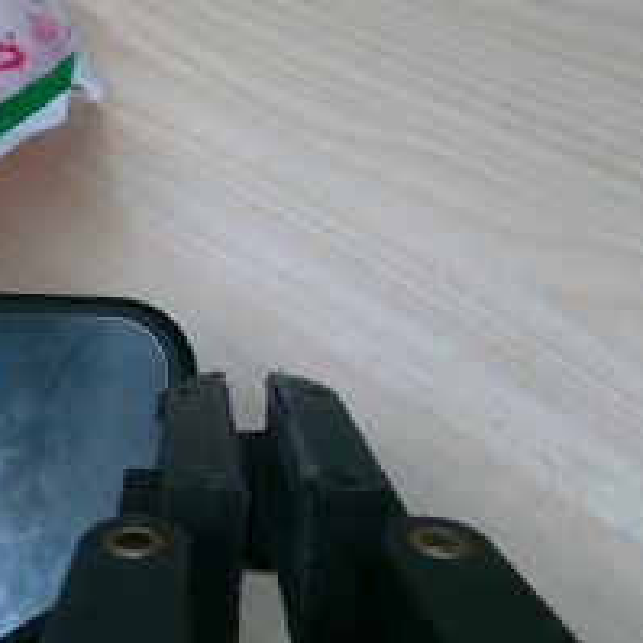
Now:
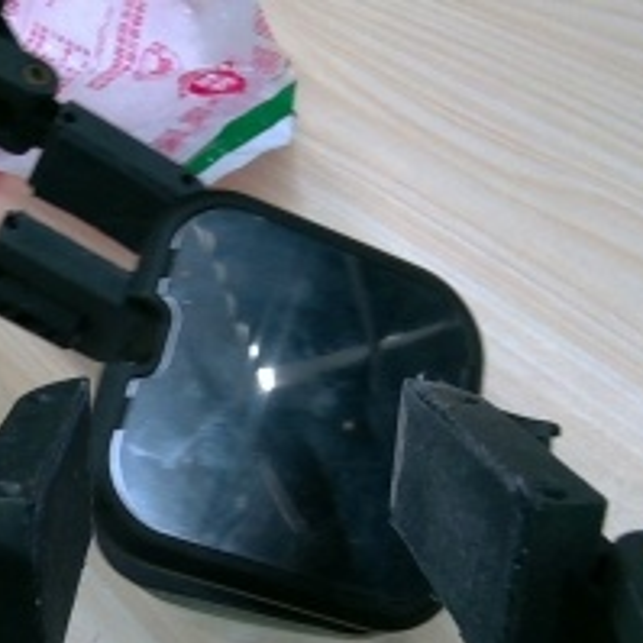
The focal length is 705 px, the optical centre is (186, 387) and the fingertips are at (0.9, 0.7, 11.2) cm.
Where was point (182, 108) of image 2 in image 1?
out of view
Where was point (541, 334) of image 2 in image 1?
[368, 307]
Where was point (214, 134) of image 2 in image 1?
out of view
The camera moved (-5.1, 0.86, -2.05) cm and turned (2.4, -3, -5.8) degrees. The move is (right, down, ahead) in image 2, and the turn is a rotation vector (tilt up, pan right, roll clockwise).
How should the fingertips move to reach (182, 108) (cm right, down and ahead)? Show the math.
Match in image 1: out of view, so can't triangulate
Depth ≈ 25.1 cm
Right of the camera = (x − centre x) × depth ÷ focal length = (182 − 186) × 25.1 ÷ 705 = -0.1 cm
Down from the camera = (y − centre y) × depth ÷ focal length = (108 − 387) × 25.1 ÷ 705 = -9.9 cm
From the fingertips = (right, down, depth) − fingertips = (-0.1, -9.9, 25.1) − (0.9, 0.7, 11.2) = (-1.0, -10.6, 13.9) cm
If I closed now, would that point be between the fingertips? no
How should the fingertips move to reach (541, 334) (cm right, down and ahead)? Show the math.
Match in image 1: (368, 307)
Lens distortion: small
Without the rotation = (368, 307) rotated by (-2.4, 3, 5.8) degrees = (413, 357)
Disparity in x = 413 − 541 = -128 px
Pixels from centre = 413 − 186 = 227 px
Depth = (focal length × move right − pixels from centre × move ahead) ÷ disparity = (705 × (-5.1) − 227 × (-2.05)) ÷ (-128) = (-3595.5 − (-465.35)) ÷ (-128) = -3130.15 ÷ (-128) = 24.5 cm
Right of the camera = (x − centre x) × depth ÷ focal length = (541 − 186) × 24.5 ÷ 705 = 12.3 cm
Down from the camera = (y − centre y) × depth ÷ focal length = (334 − 387) × 24.5 ÷ 705 = -1.8 cm
From the fingertips = (right, down, depth) − fingertips = (12.3, -1.8, 24.5) − (0.9, 0.7, 11.2) = (11.4, -2.5, 13.3) cm
If I closed now, would that point be between the fingertips? no
